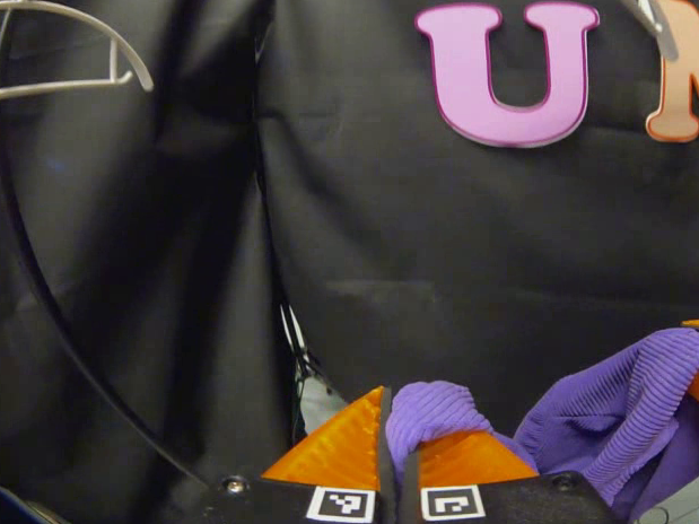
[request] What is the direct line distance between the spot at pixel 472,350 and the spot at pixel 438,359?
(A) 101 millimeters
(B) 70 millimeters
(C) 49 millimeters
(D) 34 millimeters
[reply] (B)
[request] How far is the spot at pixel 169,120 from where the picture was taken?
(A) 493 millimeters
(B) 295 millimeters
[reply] (A)
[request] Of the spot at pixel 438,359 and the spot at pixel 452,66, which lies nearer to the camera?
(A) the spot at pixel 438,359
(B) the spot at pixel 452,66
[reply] (B)
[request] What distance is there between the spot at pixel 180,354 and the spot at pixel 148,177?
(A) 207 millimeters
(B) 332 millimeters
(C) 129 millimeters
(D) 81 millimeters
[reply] (B)
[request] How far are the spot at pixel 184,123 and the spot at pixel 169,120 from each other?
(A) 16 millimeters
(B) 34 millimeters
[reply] (B)
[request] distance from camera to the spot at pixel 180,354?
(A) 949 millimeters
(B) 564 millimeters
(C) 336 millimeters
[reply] (B)
